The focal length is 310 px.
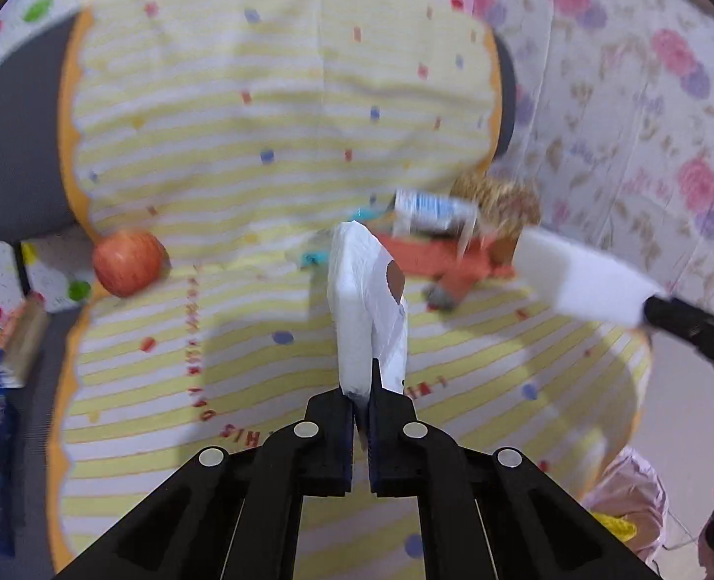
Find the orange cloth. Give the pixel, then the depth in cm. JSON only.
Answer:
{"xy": [449, 264], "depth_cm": 30.6}

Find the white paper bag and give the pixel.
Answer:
(367, 303)

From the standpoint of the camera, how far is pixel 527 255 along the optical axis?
0.15 m

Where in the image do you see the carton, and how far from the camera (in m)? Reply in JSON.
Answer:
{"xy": [432, 212], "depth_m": 0.370}

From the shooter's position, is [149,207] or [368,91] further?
[368,91]

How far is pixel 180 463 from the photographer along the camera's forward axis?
13.3cm

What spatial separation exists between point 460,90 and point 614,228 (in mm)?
437

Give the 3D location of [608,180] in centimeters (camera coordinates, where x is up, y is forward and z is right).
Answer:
(22.8, 43.7, 51.5)

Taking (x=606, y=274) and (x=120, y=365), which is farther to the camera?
(x=120, y=365)

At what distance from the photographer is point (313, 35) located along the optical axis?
23.7cm

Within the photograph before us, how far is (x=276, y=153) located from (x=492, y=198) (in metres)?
0.26

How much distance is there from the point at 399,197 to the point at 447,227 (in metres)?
0.08

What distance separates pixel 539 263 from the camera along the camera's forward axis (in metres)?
0.14

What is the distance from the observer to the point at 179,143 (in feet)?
0.77

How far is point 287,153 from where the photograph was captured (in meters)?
0.30

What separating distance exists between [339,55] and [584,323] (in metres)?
0.39

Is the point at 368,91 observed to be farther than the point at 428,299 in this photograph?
Yes

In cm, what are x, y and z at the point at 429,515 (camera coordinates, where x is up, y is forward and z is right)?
(-4.7, 4.9, 1.5)

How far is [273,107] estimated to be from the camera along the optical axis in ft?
0.84

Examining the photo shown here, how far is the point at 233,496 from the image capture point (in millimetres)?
60
